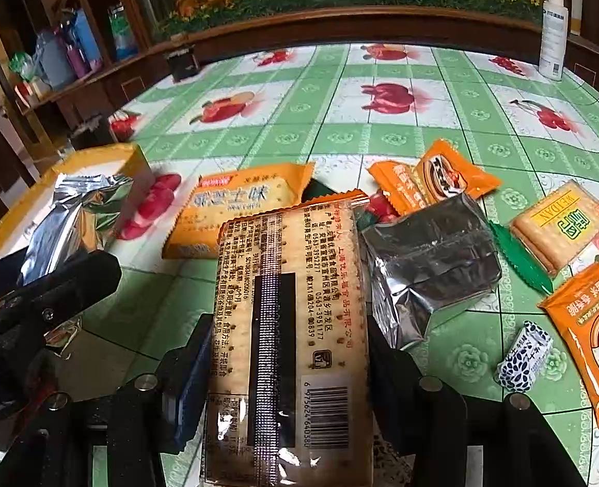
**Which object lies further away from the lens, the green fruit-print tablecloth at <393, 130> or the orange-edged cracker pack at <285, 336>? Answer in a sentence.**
Looking at the green fruit-print tablecloth at <393, 130> and the orange-edged cracker pack at <285, 336>, the one further back is the green fruit-print tablecloth.

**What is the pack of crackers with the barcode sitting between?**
The black gripper's fingers

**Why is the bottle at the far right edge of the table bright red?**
It isn't red; that bottle is white.

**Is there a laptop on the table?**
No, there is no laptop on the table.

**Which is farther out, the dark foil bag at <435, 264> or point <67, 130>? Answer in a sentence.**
Depth comparison of the dark foil bag at <435, 264> and point <67, 130>: the farther is point <67, 130>.

